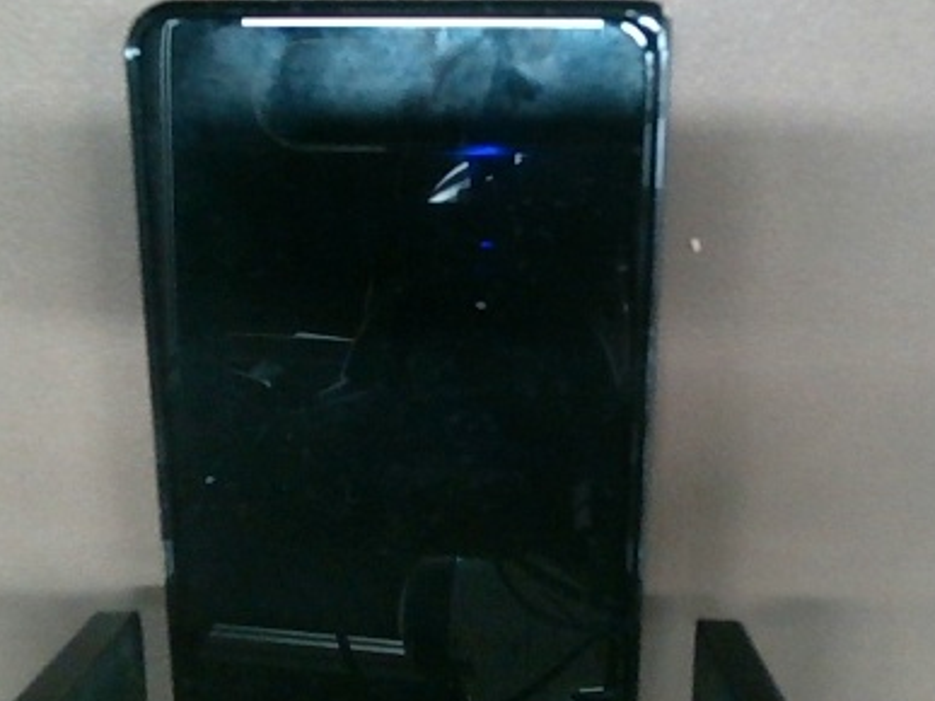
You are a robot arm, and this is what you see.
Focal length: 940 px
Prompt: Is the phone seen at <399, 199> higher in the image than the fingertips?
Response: yes

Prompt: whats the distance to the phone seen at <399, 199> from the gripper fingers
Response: approx 8.2 cm

